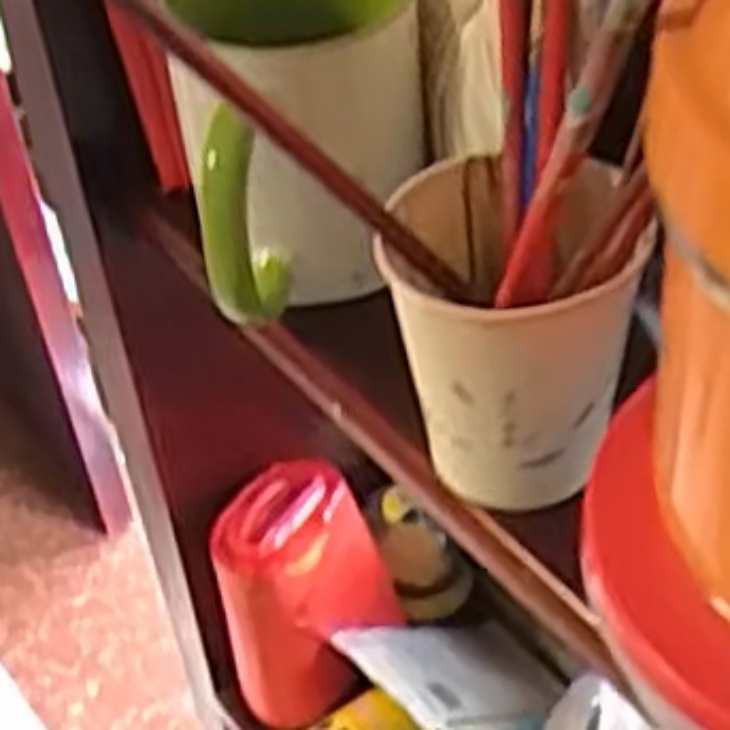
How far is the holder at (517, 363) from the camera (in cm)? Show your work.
Endpoints: (486, 154), (488, 510)
Real size: about 10.4 cm
Size in pixels = sqrt((488 - 486)^2 + (510 - 154)^2) = 356 px
Focal length: about 1470 px
Distance from the camera = focal length * real size / size in pixels = 1470 * 10.4 / 356 = 42.9 cm
